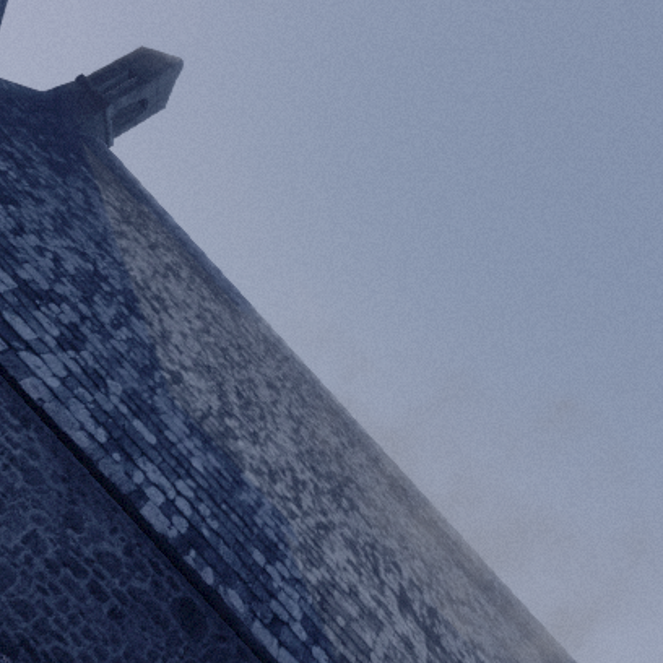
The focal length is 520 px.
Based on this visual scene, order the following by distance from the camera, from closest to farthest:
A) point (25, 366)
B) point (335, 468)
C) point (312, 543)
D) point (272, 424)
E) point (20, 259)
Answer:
point (25, 366)
point (20, 259)
point (312, 543)
point (272, 424)
point (335, 468)

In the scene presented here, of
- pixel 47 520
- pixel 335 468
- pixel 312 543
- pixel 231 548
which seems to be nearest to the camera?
pixel 47 520

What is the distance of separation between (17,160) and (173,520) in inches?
358

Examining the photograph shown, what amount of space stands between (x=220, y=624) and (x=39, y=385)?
4589 millimetres

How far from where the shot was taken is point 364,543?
11830 millimetres

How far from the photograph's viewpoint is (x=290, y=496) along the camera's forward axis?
35.1 ft

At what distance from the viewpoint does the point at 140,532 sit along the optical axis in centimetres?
755

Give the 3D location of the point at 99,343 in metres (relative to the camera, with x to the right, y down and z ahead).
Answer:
(-4.37, 0.24, 9.31)

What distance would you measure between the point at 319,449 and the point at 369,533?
2367mm

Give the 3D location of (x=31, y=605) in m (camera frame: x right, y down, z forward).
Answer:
(-4.24, 3.87, 6.75)

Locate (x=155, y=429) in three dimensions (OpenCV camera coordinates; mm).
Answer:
(-3172, 1767, 8904)

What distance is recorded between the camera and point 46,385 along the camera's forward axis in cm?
765

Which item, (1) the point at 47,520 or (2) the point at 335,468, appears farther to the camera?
(2) the point at 335,468

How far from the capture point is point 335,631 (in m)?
9.00

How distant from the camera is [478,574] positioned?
629 inches

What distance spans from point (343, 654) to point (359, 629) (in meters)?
0.83

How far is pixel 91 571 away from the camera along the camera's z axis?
23.4 ft

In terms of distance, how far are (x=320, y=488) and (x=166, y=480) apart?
4.56 meters

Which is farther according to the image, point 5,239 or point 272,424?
point 272,424

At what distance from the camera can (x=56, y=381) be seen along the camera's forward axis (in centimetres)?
789

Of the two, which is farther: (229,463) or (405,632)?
(405,632)

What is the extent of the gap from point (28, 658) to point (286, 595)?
3992mm

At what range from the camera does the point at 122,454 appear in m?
7.94
